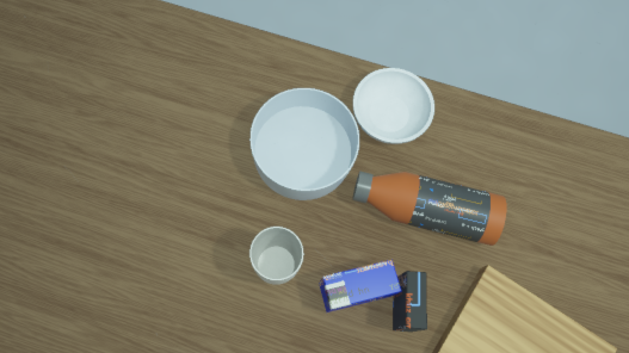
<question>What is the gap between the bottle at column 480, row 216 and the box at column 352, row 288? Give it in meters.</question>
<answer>0.043</answer>
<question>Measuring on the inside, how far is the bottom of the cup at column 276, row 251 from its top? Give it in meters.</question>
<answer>0.072</answer>
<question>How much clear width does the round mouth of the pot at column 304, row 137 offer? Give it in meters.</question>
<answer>0.104</answer>
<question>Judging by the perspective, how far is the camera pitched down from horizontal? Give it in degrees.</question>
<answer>73</answer>
